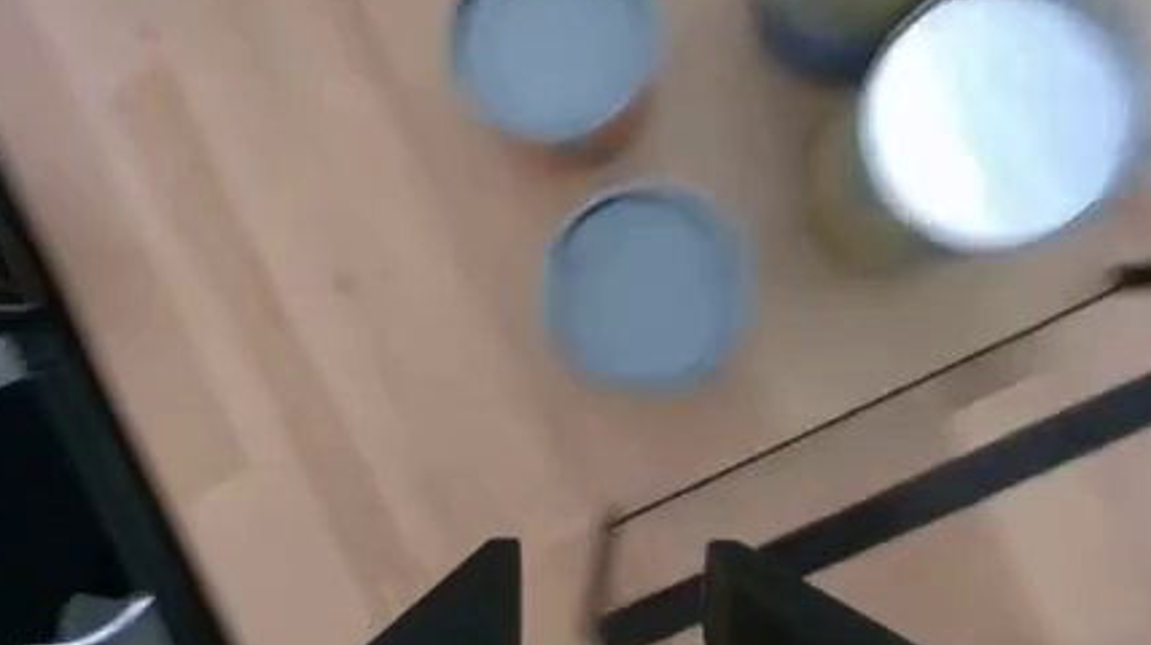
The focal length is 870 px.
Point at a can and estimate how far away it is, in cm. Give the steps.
Position in the image: (558, 30)
Opposite edges: (450, 49), (660, 49)
Apparent size = 660 − 450 = 210 px
Actual size ≈ 6.5 cm
Distance = focal length × actual size / apparent size = 870 × 6.5 / 210 = 26.9 cm
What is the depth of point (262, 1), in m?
0.373
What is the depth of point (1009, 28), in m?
0.209
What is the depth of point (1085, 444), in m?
0.349
